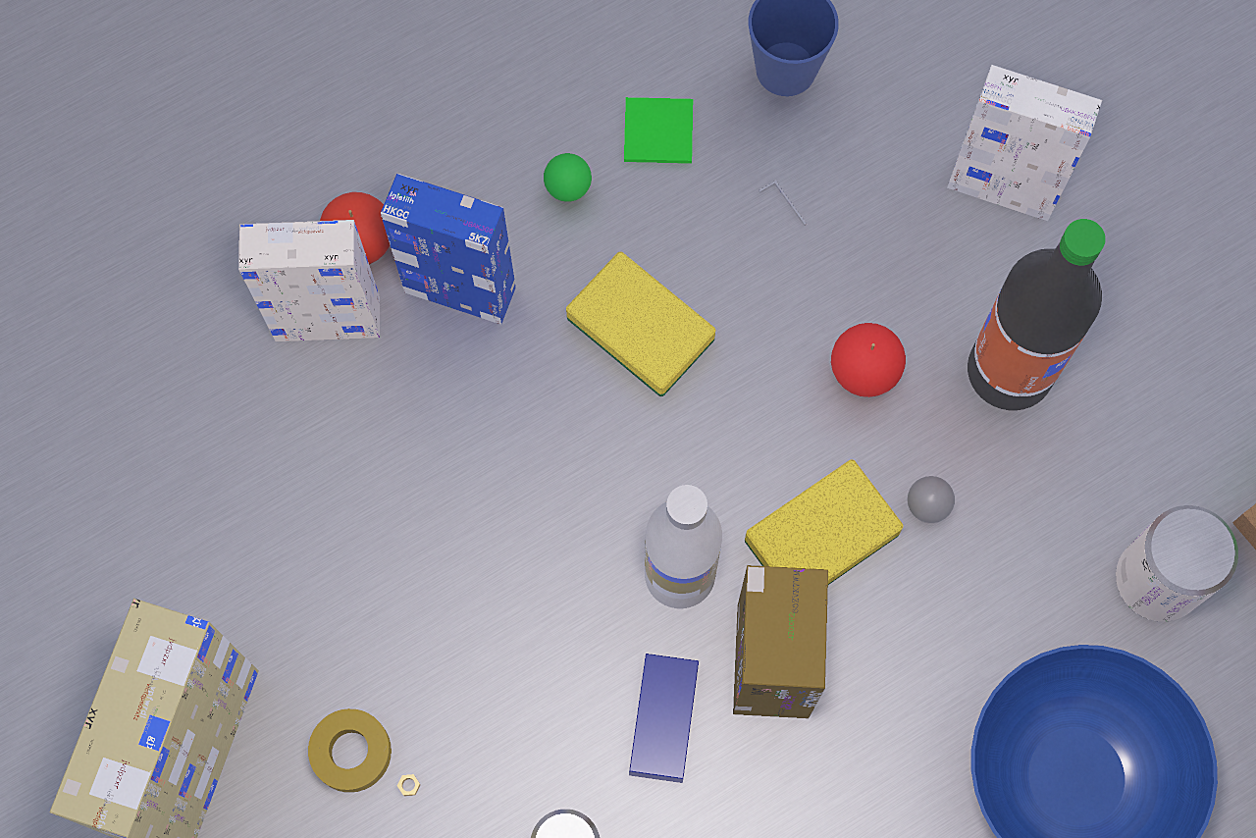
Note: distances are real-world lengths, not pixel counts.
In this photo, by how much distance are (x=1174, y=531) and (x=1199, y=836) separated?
238 millimetres

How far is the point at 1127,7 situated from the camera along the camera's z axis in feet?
6.114

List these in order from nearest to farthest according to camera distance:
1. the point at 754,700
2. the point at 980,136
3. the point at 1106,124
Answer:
1. the point at 754,700
2. the point at 980,136
3. the point at 1106,124

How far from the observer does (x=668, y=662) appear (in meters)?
1.657

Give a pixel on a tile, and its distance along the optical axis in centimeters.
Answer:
(658, 130), 182.2 centimeters

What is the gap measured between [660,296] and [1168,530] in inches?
18.48

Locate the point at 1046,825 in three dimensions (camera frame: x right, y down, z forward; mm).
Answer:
(339, 330, 1639)

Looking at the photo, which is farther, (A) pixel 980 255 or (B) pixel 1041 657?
(A) pixel 980 255

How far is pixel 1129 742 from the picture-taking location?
5.437ft

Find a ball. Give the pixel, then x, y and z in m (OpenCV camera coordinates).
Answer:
(567, 177), at (-0.053, -0.212, 1.770)

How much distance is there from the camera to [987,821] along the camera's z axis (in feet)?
5.177

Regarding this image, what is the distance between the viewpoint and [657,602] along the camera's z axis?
1700 millimetres

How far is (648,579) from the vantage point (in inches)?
65.78

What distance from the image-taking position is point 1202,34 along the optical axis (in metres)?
1.855

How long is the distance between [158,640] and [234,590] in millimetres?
223

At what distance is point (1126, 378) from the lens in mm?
1757

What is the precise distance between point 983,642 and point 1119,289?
0.342 metres

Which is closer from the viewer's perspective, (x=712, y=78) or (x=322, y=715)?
(x=322, y=715)

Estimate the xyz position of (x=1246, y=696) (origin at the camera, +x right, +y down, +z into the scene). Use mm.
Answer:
(513, 230, 1676)
